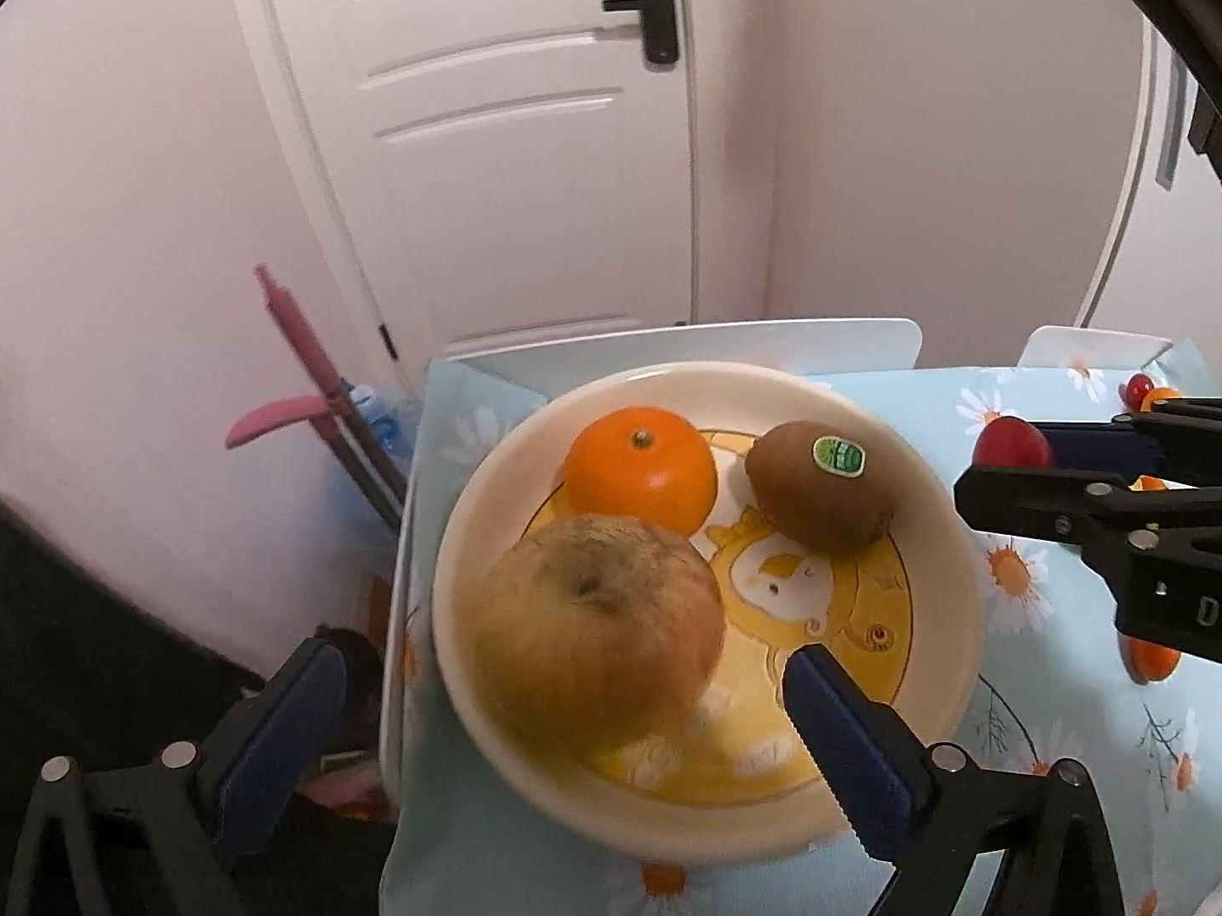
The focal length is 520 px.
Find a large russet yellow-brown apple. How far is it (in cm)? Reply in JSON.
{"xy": [596, 625], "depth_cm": 12.2}
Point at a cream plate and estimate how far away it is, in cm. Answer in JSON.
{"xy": [737, 789], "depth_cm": 14.4}
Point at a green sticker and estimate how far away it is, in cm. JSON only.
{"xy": [840, 457], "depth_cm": 17.4}
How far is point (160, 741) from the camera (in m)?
0.261
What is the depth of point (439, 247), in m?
1.022
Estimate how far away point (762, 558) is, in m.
0.197
